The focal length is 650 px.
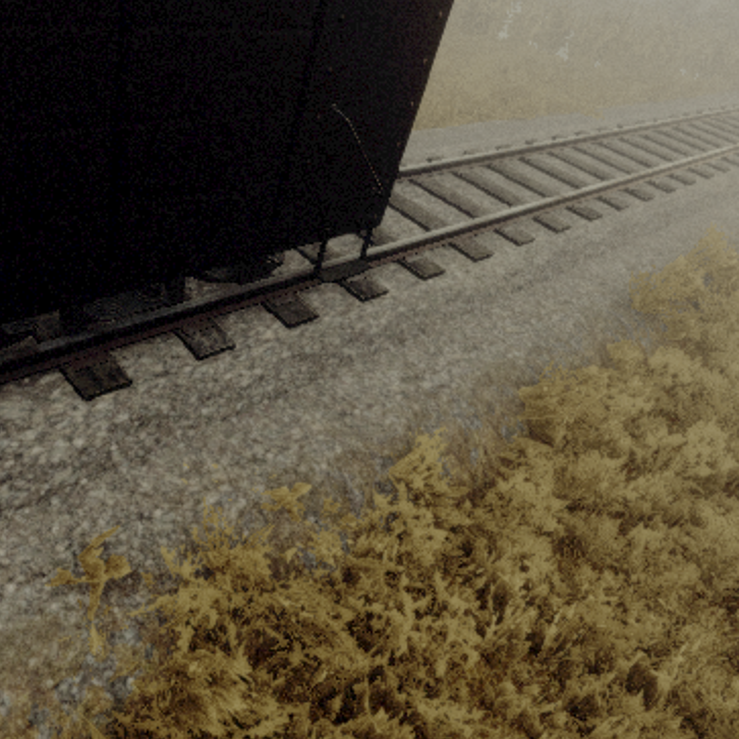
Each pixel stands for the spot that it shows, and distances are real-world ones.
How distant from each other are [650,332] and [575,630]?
5012mm

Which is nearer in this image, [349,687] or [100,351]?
[349,687]

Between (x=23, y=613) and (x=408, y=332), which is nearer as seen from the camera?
(x=23, y=613)

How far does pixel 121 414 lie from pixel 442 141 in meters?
9.26

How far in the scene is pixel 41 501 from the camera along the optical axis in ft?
13.8

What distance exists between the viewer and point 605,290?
29.6 ft

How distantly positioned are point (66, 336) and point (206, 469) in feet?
5.01

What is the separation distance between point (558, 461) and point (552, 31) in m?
23.3

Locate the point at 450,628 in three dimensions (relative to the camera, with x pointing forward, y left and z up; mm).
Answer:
(4482, -487, -1625)

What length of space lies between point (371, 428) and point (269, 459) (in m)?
1.02

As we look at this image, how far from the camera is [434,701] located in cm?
428

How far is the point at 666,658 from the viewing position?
5239 millimetres

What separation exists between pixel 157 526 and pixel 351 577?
1.52 m

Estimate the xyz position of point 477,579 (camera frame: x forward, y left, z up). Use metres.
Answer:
(5.28, -0.78, -1.55)

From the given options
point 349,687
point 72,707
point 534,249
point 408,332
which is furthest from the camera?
point 534,249

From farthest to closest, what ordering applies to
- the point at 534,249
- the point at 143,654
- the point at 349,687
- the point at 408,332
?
1. the point at 534,249
2. the point at 408,332
3. the point at 349,687
4. the point at 143,654

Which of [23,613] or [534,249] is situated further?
[534,249]

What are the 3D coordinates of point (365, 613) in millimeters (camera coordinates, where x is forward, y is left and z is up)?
(4584, 57, -1603)

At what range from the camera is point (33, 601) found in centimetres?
376

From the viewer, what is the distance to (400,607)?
15.8ft

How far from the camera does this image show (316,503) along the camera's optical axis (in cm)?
504

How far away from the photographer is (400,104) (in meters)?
4.92

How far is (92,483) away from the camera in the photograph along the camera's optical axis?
4.45 m
